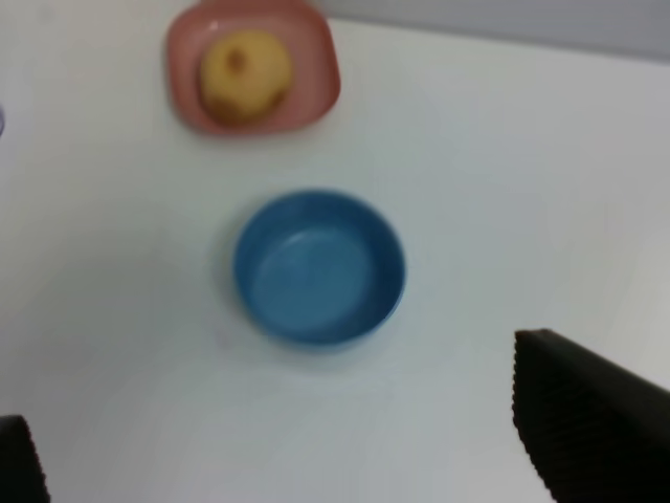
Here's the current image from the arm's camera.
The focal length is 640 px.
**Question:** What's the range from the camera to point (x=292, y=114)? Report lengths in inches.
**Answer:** 20.9 inches

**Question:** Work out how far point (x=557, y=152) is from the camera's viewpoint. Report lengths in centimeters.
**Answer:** 54.3 centimeters

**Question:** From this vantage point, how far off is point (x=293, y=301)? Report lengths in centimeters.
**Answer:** 46.6 centimeters

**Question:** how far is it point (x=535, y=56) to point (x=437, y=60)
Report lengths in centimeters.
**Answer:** 9.4 centimeters

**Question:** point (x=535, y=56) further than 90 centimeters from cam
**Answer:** no

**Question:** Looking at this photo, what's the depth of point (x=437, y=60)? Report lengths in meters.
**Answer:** 0.580 meters

